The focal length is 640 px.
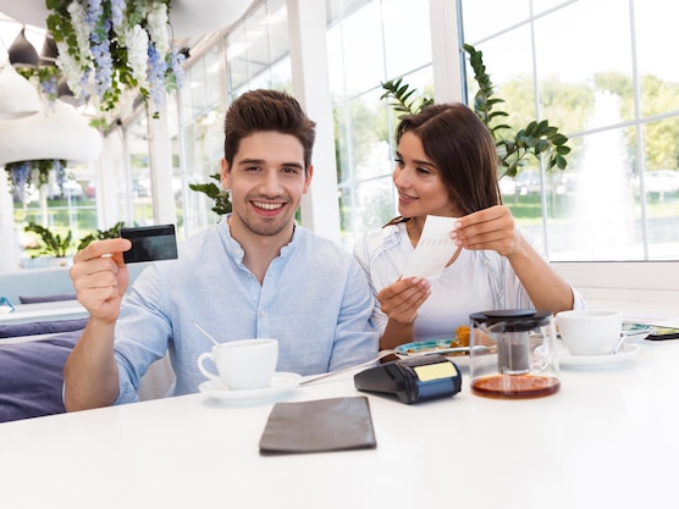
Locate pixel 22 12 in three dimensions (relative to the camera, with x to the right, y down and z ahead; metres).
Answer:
(-1.18, -0.90, 2.37)

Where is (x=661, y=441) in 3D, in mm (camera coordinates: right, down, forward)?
(395, 230, 799)

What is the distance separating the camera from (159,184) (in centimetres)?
864

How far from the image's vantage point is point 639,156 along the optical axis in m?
2.48

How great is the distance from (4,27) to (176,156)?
8.98 feet

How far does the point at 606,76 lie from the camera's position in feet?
8.46

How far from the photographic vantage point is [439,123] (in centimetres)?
205

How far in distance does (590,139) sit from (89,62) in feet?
7.42

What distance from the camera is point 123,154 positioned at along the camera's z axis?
40.3 ft

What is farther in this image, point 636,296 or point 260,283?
point 636,296

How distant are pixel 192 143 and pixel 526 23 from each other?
19.4 ft

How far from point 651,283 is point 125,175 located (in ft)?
37.2

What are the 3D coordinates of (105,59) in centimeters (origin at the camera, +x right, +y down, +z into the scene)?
(-105, -88, 287)

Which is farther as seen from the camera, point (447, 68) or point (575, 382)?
point (447, 68)

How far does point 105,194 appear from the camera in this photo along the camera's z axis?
13315 millimetres

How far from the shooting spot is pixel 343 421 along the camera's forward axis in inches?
36.2

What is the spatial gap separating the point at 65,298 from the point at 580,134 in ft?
13.1

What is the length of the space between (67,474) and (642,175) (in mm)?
2321

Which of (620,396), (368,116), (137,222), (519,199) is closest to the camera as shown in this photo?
(620,396)

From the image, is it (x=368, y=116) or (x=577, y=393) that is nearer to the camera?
(x=577, y=393)

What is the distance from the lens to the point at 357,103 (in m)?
4.48

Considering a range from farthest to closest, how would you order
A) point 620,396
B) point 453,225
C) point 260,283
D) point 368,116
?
point 368,116
point 260,283
point 453,225
point 620,396

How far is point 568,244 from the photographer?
112 inches
